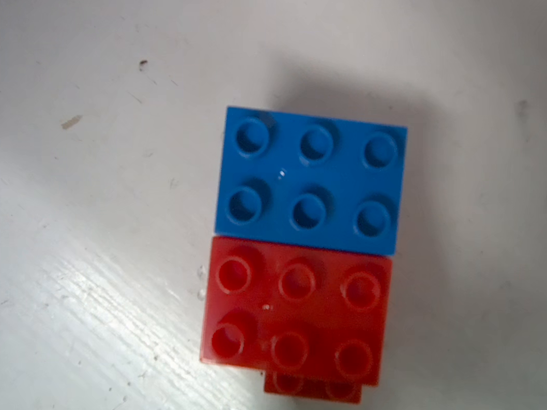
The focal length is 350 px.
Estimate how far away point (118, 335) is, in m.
0.128
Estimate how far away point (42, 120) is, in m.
0.116
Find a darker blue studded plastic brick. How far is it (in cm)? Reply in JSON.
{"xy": [310, 176], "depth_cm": 9.5}
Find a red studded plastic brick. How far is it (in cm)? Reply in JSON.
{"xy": [297, 303], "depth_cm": 9.7}
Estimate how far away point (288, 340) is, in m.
0.097
